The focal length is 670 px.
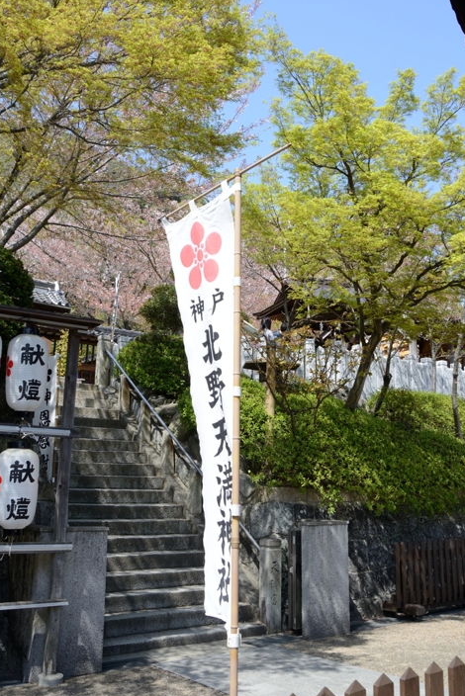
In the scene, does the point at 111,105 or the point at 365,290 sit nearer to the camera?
the point at 111,105

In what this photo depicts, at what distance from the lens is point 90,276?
23788mm

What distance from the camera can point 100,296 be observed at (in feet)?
77.5

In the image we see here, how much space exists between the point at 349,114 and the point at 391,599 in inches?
306

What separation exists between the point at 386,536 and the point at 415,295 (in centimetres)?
397

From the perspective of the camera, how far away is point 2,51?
8152mm

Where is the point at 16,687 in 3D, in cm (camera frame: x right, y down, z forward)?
(-209, 326, 666)

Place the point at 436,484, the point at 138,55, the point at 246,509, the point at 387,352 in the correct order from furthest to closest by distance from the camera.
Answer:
the point at 387,352 → the point at 436,484 → the point at 246,509 → the point at 138,55

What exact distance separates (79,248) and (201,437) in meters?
20.2

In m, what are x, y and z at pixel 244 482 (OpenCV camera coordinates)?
(0.19, 2.05, 10.37)

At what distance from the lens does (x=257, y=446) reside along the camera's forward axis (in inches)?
415

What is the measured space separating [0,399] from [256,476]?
394 centimetres

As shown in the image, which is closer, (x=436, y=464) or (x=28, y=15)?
(x=28, y=15)

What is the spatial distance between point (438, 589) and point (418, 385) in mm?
7352

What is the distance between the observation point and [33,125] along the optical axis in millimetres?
9052

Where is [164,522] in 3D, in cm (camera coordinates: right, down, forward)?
(-101, 258, 1012)

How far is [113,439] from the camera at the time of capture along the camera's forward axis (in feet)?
40.6

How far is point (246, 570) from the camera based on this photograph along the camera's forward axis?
9.81 m

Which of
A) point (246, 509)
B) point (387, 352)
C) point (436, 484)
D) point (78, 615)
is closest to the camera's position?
point (78, 615)

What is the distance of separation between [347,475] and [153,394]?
4.30m

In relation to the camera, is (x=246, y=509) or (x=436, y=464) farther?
(x=436, y=464)

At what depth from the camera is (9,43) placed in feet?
26.4

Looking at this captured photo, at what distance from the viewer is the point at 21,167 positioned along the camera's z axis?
32.7 ft
